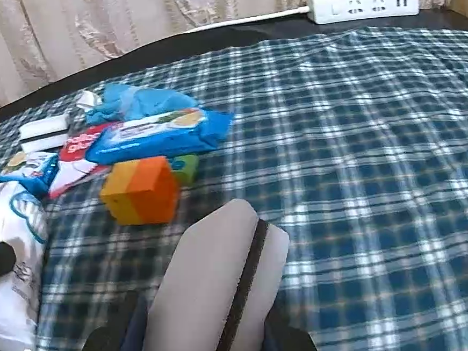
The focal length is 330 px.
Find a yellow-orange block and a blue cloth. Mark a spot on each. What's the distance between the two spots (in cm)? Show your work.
Yellow-orange block: at (141, 190), depth ≈ 19.6 cm
Blue cloth: at (126, 102), depth ≈ 27.8 cm
Offset in the image plane ≈ 9.0 cm
Depth offset = 27.8 − 19.6 = 8.2 cm
Straight-line distance = √(offset in the image plane² + depth offset²) = √(9.0² + 8.2²) = 12.2 cm
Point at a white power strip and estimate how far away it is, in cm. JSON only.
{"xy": [383, 0], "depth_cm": 35.5}
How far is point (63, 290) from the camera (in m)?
0.200
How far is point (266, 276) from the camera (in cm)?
11.1
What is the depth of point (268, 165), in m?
0.222
